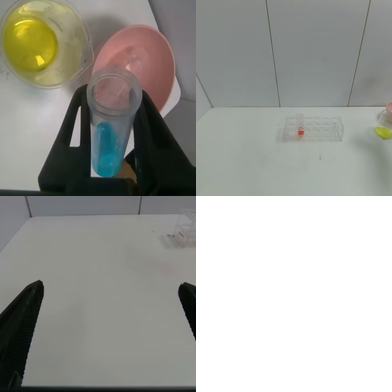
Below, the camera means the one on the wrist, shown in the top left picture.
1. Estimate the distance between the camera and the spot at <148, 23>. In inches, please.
About 12.7 inches
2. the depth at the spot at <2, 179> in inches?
About 10.7 inches
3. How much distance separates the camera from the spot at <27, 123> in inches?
About 10.6 inches
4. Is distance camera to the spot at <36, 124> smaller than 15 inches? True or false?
True
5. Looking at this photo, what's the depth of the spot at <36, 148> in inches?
About 11.3 inches
